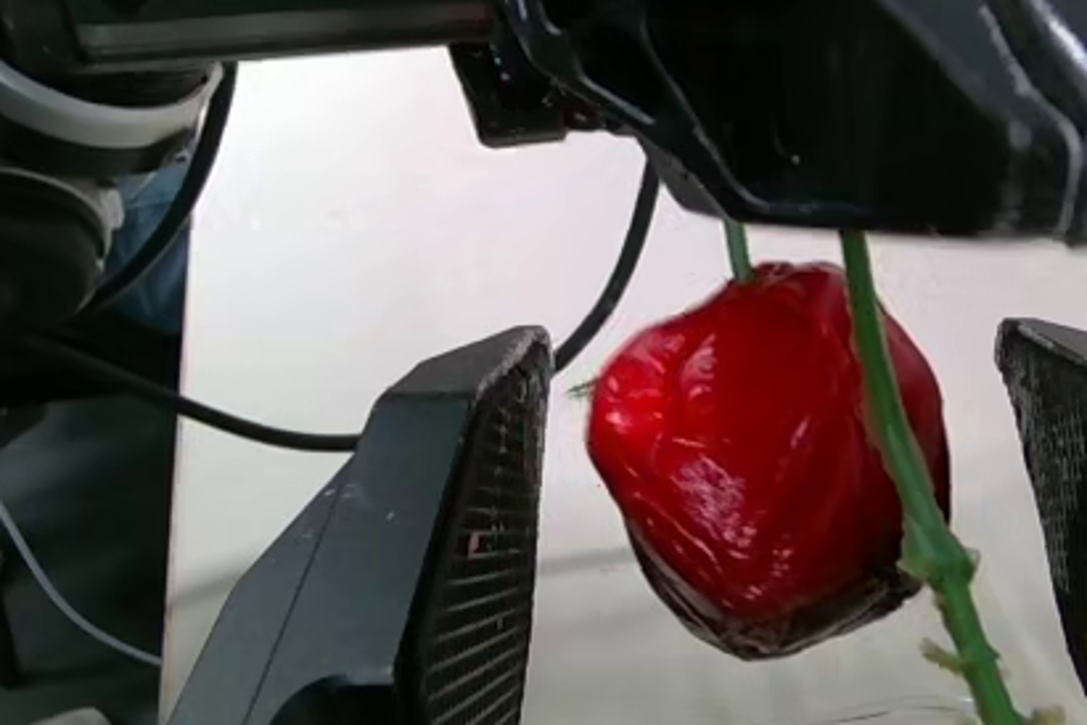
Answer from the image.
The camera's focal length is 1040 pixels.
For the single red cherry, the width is 0.02 m.
